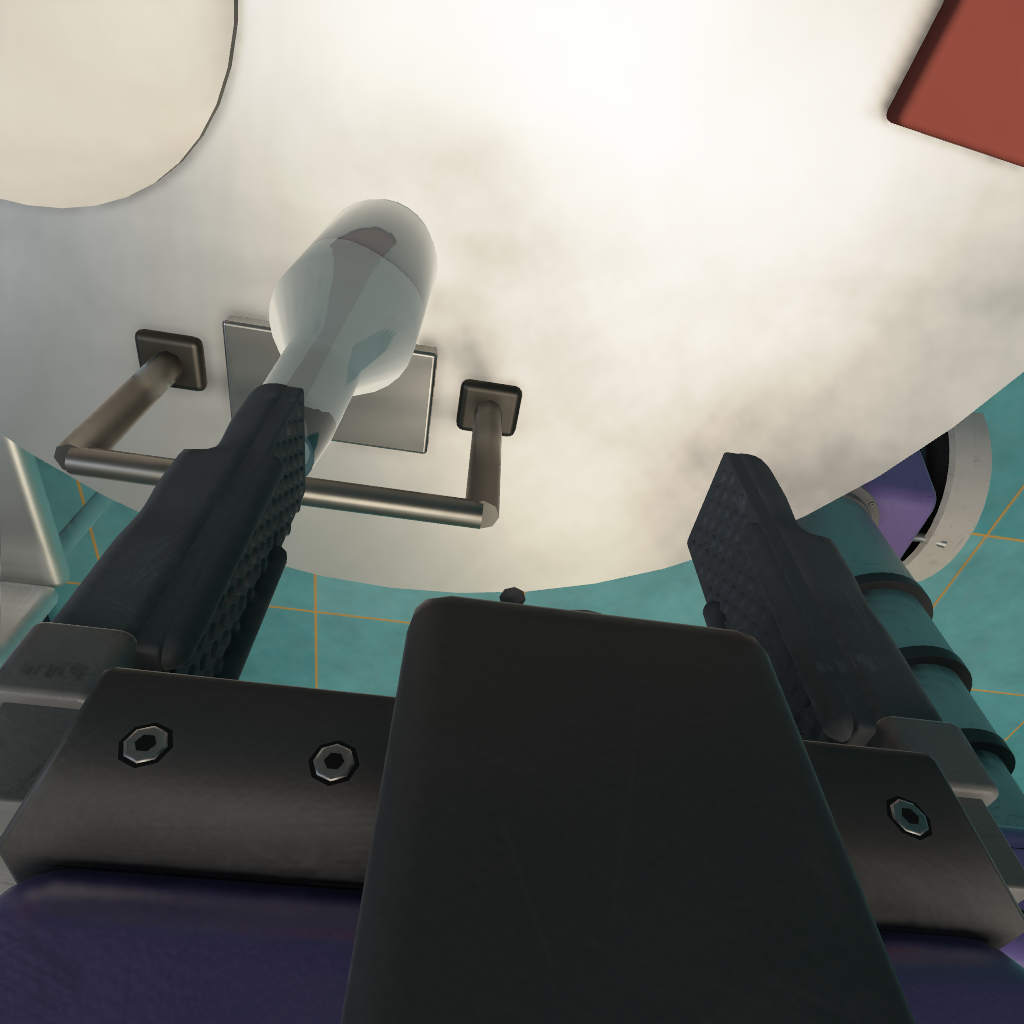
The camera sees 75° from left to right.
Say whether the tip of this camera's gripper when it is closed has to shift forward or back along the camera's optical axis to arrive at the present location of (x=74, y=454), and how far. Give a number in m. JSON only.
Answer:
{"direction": "forward", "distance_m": 0.192}

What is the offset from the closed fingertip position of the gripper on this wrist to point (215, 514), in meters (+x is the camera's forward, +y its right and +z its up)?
(-0.051, -0.047, -0.010)

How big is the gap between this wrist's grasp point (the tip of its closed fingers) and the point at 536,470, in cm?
35.8

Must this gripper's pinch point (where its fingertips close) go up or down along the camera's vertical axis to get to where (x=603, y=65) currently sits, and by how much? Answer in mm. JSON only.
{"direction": "up", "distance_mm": 231}

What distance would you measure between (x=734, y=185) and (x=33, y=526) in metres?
0.942

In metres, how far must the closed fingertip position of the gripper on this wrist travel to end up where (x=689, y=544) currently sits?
0.049

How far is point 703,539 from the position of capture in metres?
0.158

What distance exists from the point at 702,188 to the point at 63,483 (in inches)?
59.23

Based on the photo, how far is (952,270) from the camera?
42.4 centimetres

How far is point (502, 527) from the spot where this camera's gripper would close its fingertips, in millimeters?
391

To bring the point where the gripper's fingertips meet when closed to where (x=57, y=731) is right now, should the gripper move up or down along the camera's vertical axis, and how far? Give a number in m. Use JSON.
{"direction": "down", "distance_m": 0.034}

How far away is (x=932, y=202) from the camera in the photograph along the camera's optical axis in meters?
0.400

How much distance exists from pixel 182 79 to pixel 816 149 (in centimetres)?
35.1

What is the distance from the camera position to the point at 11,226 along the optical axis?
410 mm

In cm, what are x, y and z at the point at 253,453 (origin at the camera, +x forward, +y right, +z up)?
(12.2, -4.7, 1.1)

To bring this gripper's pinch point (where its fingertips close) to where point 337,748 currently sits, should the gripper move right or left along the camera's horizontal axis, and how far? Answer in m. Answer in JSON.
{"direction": "left", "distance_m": 0.017}

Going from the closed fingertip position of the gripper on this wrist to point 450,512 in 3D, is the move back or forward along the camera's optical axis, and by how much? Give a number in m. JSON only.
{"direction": "forward", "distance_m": 0.211}

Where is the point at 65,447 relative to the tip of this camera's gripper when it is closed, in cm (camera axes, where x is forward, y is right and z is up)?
(19.5, -23.5, 2.4)

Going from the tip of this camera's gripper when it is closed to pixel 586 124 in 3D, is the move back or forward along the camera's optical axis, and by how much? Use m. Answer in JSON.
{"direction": "forward", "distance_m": 0.218}

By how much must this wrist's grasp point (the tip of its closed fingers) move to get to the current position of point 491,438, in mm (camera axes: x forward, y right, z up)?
(271, -13, 37)
